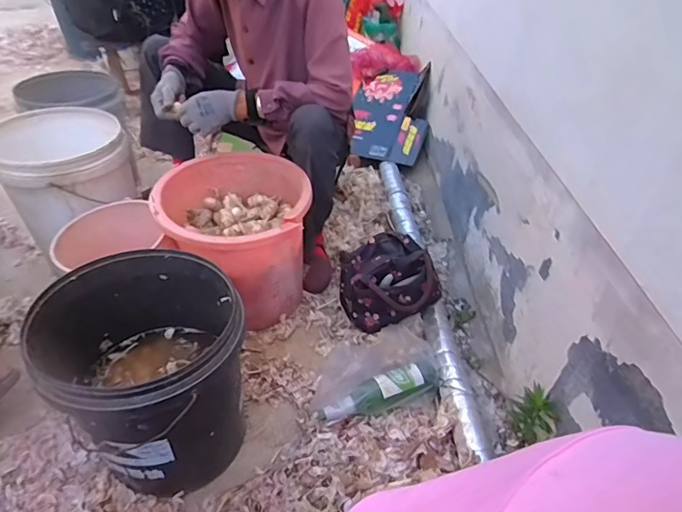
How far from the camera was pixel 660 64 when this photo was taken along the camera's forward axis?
67.2cm

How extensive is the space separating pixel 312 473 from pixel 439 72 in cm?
152.4

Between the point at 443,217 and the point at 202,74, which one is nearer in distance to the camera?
the point at 202,74

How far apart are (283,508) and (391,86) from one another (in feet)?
5.589

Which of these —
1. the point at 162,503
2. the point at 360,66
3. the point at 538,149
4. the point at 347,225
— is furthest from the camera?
the point at 360,66

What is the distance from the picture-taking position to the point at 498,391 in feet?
3.434

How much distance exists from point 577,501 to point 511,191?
3.257 feet

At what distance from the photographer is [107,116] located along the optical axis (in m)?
1.205

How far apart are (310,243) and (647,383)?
2.811 ft

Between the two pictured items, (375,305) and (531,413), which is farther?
(375,305)

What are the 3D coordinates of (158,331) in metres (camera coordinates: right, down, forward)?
(-0.365, 0.153, 0.928)

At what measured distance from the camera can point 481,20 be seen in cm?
135.6

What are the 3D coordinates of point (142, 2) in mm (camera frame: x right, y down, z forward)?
(-762, -971, 1893)

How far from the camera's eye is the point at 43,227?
1.135 metres

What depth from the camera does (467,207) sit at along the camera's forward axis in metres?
1.382

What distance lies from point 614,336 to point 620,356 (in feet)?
0.103

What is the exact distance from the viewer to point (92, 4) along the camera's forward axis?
186.4 centimetres

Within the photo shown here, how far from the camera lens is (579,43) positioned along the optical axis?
879 mm

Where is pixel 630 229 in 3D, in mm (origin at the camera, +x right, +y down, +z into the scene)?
(433, -38, 675)

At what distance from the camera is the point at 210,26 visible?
4.253 feet

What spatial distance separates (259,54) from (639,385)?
3.625ft

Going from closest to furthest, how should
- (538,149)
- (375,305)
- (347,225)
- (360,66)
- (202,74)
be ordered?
1. (538,149)
2. (375,305)
3. (202,74)
4. (347,225)
5. (360,66)

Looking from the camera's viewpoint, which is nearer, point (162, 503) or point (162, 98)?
point (162, 503)
